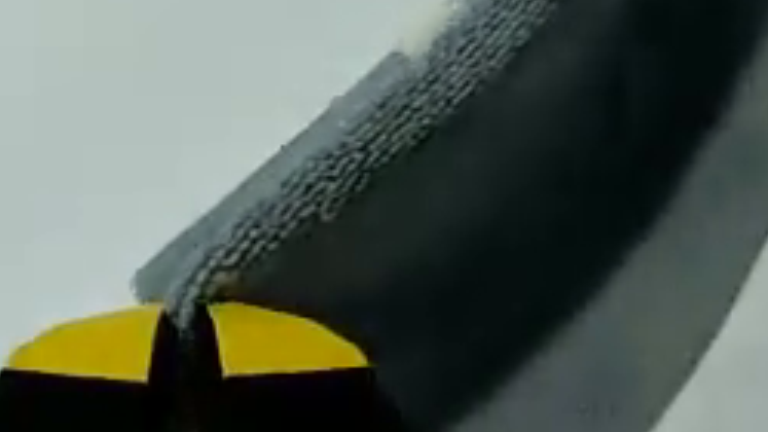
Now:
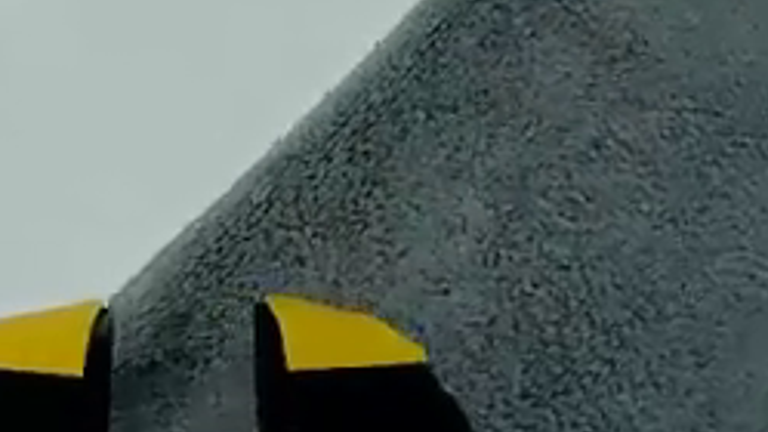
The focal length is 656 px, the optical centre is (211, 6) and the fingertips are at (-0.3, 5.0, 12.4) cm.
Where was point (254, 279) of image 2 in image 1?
[230, 286]
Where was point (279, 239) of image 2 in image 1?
[258, 251]
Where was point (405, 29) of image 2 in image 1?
[375, 78]
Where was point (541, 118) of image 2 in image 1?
[487, 157]
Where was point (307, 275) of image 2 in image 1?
[277, 282]
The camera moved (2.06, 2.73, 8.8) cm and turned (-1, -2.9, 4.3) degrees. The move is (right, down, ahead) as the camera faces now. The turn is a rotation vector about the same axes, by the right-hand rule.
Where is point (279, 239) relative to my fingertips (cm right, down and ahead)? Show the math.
Same point in image 1: (258, 251)
Lens distortion: too large to triangulate
Estimated depth ≈ 16.3 cm
Right of the camera ≈ 1.8 cm
Down from the camera ≈ 6.1 cm
From the fingertips = (right, down, depth) − fingertips = (1.8, 6.1, 16.3) − (-0.3, 5.0, 12.4) = (2.1, 1.1, 3.9) cm
Between the fingers? no
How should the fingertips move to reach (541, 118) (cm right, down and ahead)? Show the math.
Same point in image 1: (487, 157)
Lens distortion: too large to triangulate
Estimated depth ≈ 14.8 cm
Right of the camera ≈ 8.3 cm
Down from the camera ≈ 2.8 cm
From the fingertips = (right, down, depth) − fingertips = (8.3, 2.8, 14.8) − (-0.3, 5.0, 12.4) = (8.6, -2.2, 2.4) cm
Between the fingers? no
